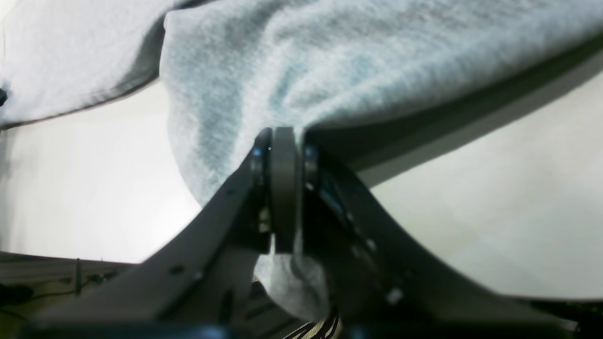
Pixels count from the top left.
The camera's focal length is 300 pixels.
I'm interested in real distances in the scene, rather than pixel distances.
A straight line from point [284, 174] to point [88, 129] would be 10.4 inches long.
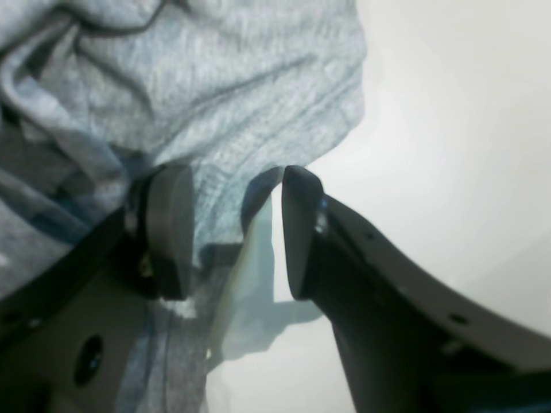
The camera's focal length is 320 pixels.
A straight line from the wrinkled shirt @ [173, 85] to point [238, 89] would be 0.9 inches long.
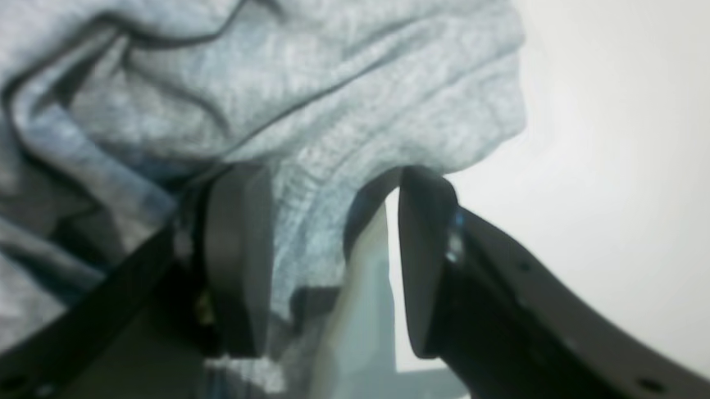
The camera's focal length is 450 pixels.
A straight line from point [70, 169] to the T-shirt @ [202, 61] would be 1.4 inches long.
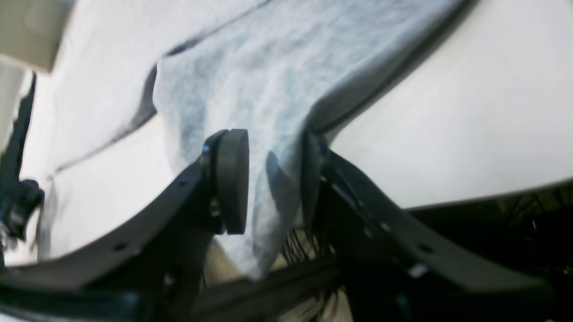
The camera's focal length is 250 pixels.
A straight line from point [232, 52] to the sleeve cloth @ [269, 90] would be 2.0 inches long.
